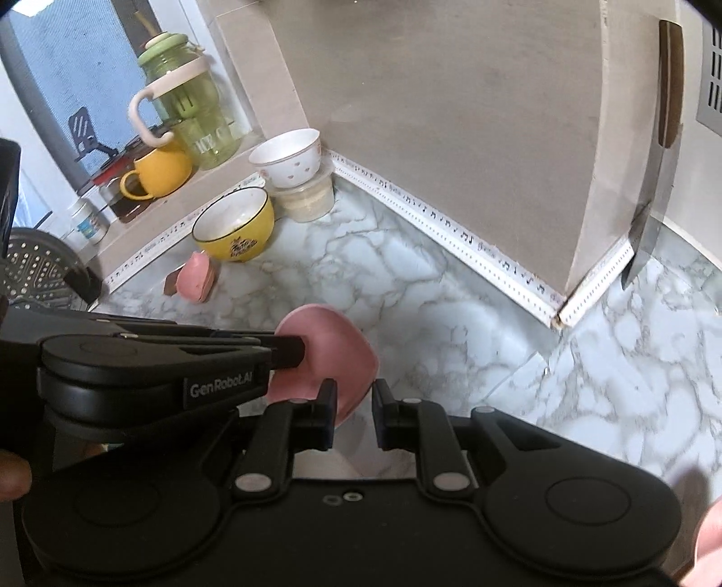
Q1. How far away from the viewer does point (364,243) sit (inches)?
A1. 18.0

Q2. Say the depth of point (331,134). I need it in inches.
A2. 18.3

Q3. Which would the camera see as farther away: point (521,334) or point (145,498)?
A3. point (521,334)

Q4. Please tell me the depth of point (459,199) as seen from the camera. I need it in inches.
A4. 11.8

